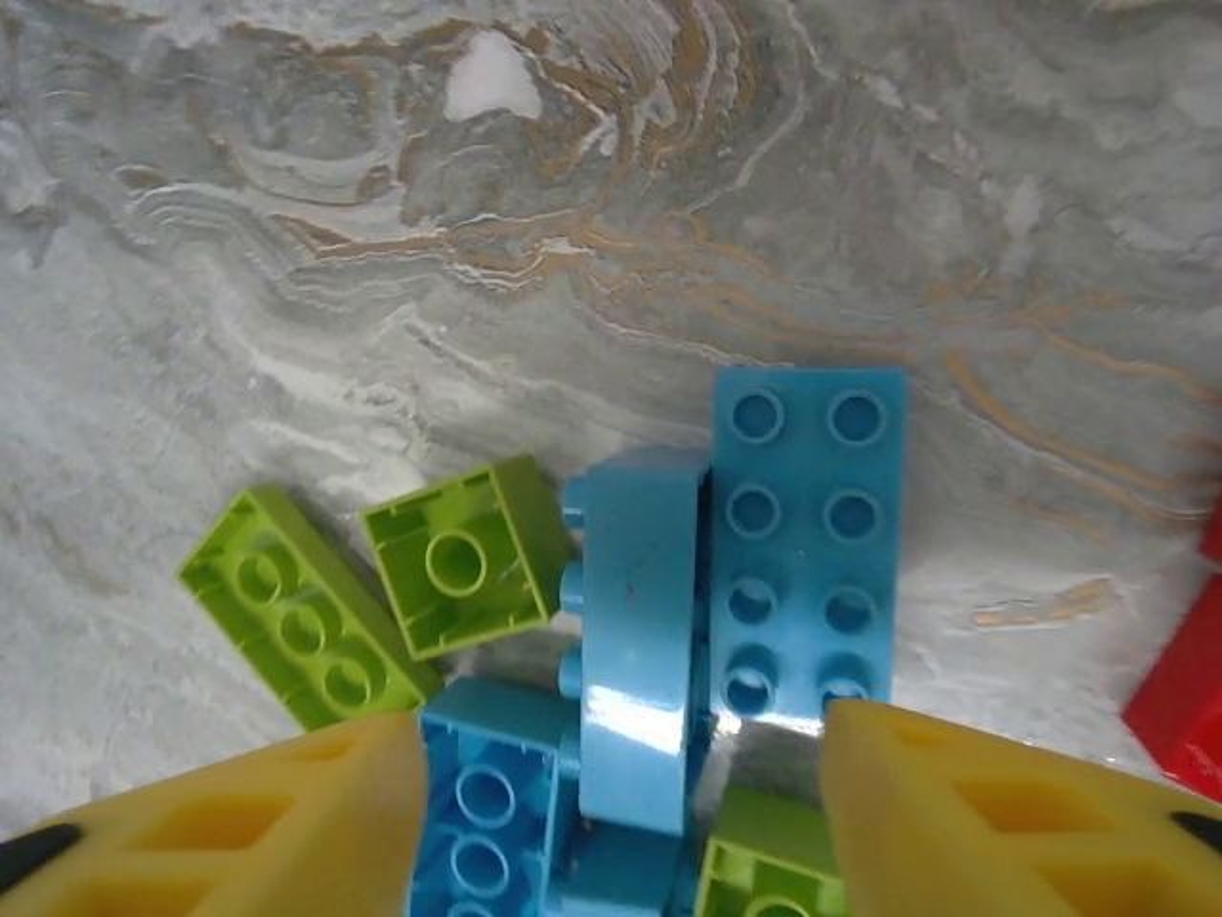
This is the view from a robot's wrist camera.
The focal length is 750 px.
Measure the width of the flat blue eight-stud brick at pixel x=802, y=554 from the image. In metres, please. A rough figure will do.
0.03 m.
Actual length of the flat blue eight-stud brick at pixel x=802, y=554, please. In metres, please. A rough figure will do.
0.06 m.
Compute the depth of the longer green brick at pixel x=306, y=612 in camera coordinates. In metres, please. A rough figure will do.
0.17 m.
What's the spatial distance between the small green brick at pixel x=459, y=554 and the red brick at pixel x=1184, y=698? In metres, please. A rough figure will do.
0.13 m.
